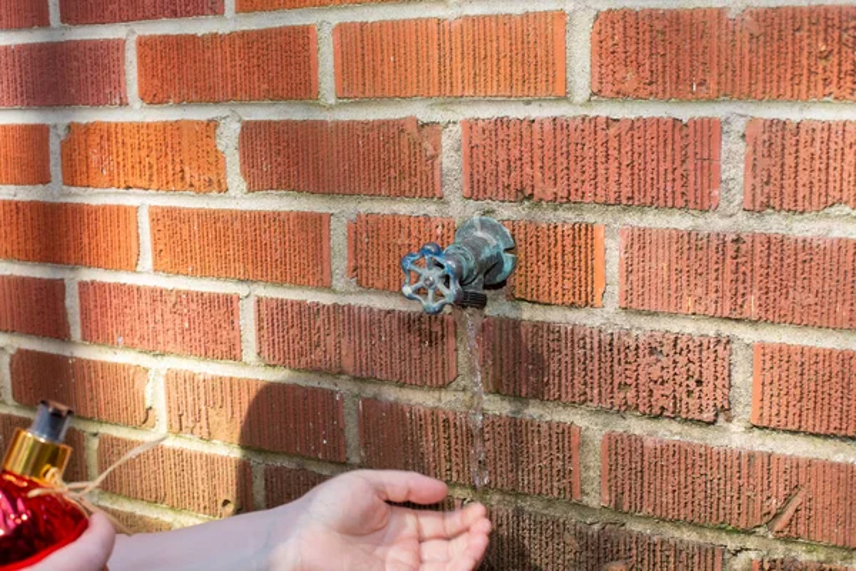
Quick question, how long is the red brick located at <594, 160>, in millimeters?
184 mm.
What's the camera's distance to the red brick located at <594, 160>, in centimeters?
117.8 cm.
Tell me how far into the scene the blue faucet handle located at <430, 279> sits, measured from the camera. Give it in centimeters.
115.2 cm.
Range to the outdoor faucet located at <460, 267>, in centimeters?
116.3 cm.
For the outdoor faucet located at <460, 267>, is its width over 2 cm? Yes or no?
Yes.
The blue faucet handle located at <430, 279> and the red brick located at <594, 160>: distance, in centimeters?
15.1 cm.
